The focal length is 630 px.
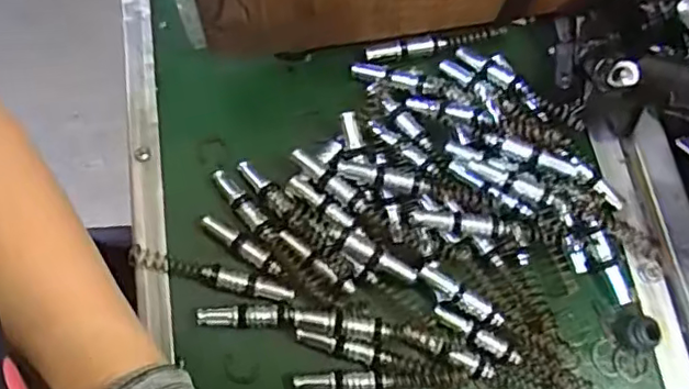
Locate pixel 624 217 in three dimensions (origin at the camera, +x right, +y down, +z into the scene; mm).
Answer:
(148, 12, 332)

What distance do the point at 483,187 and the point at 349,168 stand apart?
69mm

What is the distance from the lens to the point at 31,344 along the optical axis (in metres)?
0.239

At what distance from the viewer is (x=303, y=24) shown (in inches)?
13.05

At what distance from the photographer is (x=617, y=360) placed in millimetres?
320

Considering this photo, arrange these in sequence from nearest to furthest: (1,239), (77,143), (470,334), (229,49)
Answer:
(1,239), (470,334), (229,49), (77,143)

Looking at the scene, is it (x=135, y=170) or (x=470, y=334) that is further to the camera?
(x=135, y=170)

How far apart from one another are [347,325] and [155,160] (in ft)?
0.466

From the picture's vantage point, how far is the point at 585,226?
0.323m

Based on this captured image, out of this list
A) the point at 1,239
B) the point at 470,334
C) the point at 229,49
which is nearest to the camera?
the point at 1,239

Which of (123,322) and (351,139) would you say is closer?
(123,322)

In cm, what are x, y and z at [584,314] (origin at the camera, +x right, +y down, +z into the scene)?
(12.4, 6.2, 32.5)

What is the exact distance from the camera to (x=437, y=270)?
317 mm

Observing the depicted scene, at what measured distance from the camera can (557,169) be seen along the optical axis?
315 millimetres

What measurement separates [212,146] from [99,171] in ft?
2.947

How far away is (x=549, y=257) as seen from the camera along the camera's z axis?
32.8cm

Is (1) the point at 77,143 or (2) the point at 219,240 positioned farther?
(1) the point at 77,143

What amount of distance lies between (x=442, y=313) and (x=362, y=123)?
109mm

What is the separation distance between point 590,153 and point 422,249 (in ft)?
0.373

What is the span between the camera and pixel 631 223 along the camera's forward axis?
33.1cm

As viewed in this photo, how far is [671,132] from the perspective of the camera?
0.341 metres

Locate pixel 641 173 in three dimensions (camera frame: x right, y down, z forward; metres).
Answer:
(0.161, -0.012, 0.341)

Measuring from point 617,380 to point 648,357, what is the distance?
0.021 m
